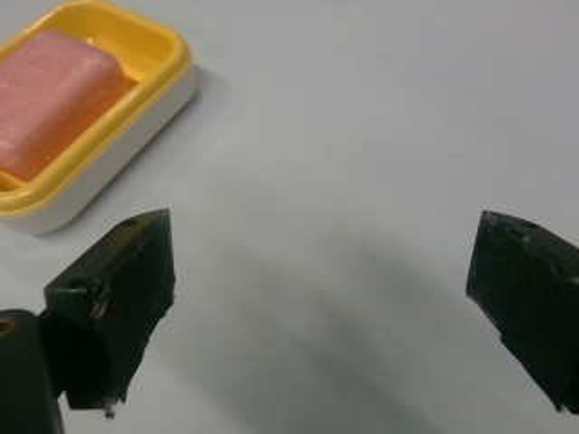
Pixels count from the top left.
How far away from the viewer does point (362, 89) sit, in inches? Roughly 9.5 inches.
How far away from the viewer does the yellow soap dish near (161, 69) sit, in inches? Roughly 7.8 inches.
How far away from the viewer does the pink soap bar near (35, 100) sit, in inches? Roughly 7.1 inches.
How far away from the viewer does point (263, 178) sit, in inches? Roughly 8.2 inches.
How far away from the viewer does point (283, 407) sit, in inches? Roughly 6.2 inches.
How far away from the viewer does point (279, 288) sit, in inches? Roughly 7.1 inches.
